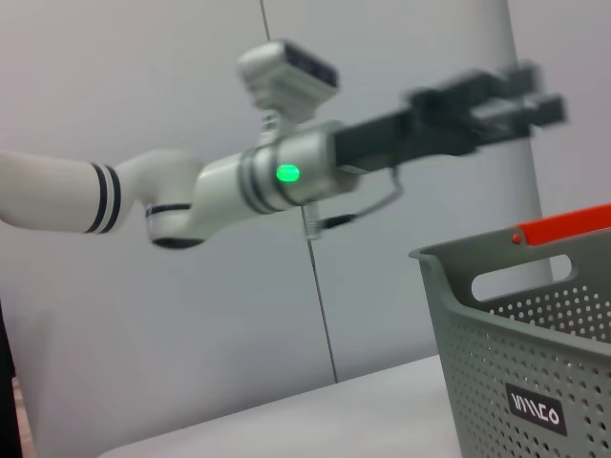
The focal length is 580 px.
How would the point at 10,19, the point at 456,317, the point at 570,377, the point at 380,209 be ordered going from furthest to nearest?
the point at 380,209
the point at 10,19
the point at 456,317
the point at 570,377

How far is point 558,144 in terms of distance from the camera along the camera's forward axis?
0.801 meters

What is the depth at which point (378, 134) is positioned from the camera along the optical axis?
0.457 metres

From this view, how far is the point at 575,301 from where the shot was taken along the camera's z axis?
582 mm

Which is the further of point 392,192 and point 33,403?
point 392,192

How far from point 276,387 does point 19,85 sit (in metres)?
0.522

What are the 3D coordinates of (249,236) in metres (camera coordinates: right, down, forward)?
(-0.088, 0.008, 0.809)

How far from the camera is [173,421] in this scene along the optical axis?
2.582 feet

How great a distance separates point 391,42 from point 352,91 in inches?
3.58

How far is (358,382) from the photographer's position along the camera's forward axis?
0.800 m

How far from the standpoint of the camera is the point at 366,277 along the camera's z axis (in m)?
0.852

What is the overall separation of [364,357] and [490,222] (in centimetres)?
28.2

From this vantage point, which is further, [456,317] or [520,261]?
[520,261]

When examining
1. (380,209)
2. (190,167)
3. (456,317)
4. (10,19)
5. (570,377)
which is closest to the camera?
(570,377)

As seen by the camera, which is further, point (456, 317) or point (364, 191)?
point (364, 191)

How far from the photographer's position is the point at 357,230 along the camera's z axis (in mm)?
846

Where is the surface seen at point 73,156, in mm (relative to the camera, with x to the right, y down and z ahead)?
(-308, -95, 749)

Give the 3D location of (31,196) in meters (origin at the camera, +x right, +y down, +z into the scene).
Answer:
(-0.246, -0.030, 0.513)

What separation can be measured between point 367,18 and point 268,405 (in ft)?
1.824

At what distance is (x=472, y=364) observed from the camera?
448 millimetres

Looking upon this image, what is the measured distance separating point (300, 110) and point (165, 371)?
436 mm

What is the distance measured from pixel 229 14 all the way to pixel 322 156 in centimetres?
39.6

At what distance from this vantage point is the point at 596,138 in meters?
0.733
